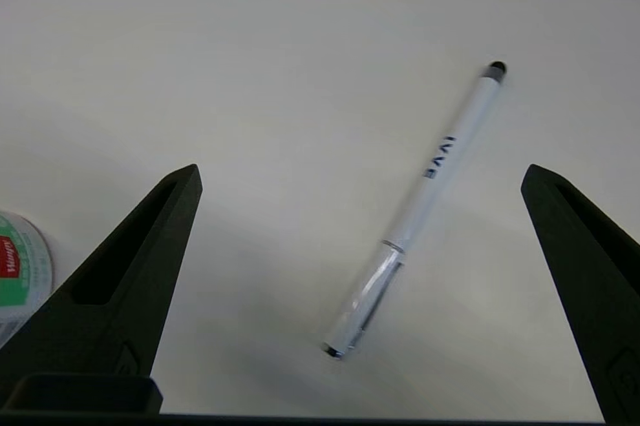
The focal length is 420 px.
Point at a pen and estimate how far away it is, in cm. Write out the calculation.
Location: (417, 210)
Opposite edges: (331, 356), (502, 62)
Size in the image = sqrt((502 - 331)**2 + (356 - 62)**2) = 340 px
Actual size ~ 17.3 cm
Depth = focal length * actual size / size in the image = 420 * 17.3 / 340 = 21.4 cm
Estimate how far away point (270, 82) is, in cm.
22.5
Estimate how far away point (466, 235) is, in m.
0.20
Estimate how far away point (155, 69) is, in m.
0.23
